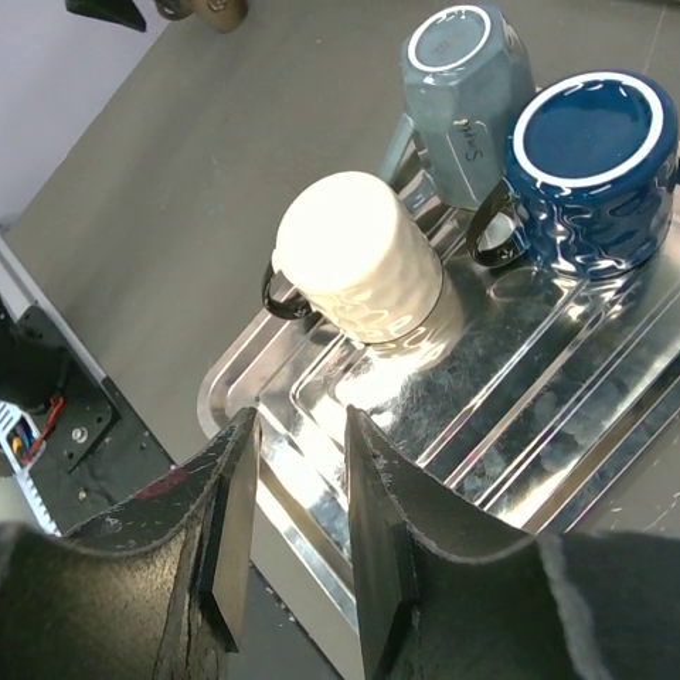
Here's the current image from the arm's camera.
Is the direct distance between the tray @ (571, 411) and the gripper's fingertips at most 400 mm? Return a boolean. True
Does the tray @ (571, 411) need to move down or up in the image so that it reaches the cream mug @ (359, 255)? Up.
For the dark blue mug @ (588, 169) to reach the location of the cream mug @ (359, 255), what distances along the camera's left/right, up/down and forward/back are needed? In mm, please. Left 111 mm, then down 36 mm, then forward 45 mm.
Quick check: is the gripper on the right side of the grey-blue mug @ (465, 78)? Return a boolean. False
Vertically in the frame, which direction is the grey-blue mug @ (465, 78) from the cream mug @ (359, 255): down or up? Up.
